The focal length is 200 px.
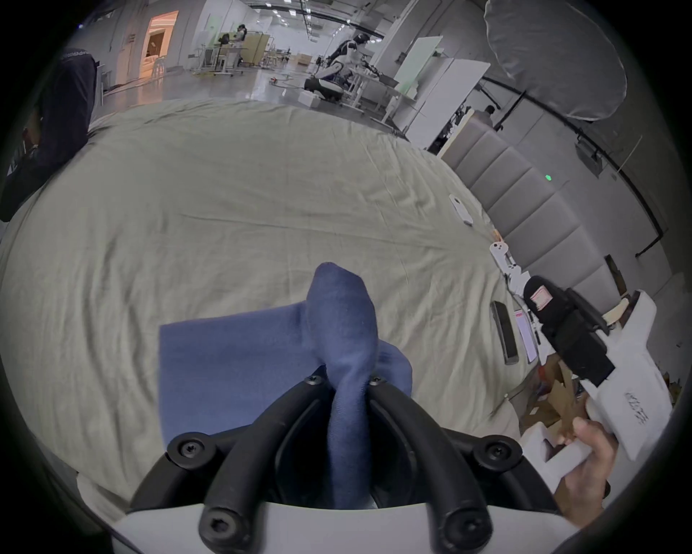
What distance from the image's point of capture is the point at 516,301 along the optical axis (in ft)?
1.64

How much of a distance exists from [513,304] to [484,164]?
69.9 centimetres

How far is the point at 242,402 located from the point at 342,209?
0.34 metres

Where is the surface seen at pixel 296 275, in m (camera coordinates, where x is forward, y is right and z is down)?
(0.262, -0.064, -0.003)

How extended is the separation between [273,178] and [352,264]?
0.23 metres

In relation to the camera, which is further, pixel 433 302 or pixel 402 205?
pixel 402 205

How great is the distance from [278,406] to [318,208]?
330 mm

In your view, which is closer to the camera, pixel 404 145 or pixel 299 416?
pixel 299 416

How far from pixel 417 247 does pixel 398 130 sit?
3.72 meters

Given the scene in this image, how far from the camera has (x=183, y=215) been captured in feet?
0.76

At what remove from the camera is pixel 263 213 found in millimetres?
293

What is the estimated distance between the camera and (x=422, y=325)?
30.5cm

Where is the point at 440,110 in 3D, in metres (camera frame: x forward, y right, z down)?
(2.015, 1.295, -2.309)

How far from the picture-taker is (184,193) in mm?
251

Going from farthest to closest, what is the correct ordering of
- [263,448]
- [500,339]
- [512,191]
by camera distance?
[512,191]
[500,339]
[263,448]

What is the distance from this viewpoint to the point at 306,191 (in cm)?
36.1

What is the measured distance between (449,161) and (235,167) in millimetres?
1103

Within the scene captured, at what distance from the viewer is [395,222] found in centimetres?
42.3

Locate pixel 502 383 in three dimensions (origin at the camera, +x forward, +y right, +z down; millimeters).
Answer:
(309, 324, 219)

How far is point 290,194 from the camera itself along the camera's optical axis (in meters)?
0.34

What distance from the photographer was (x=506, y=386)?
1.012 ft

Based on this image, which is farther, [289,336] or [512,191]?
[512,191]

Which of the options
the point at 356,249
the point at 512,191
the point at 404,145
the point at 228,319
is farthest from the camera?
the point at 404,145
